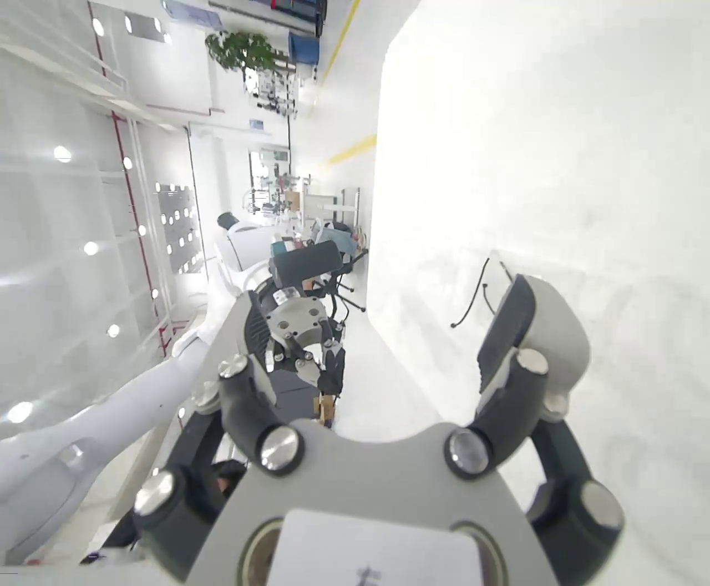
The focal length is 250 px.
how far away is the spot at (606, 89) from the camera in this shot
Answer: ~16.8 cm
the camera and the spot at (103, 251) more than 300 cm apart? (yes/no)
Answer: Yes
does the spot at (186, 279) sit closer to the lens than the spot at (572, 380) does
(yes/no)
Answer: No
Tell me how far into the scene the spot at (611, 540) sits, measured from the camera.
Answer: ~5.3 cm
What's the z-distance of the spot at (170, 212) from the camera?
Answer: ~580.1 cm
Tell me the distance from the viewpoint to the spot at (650, 538).
Answer: ~14.8 cm
Length of the straight line joining the spot at (650, 538) and the spot at (606, 89)?
Answer: ~28.9 cm
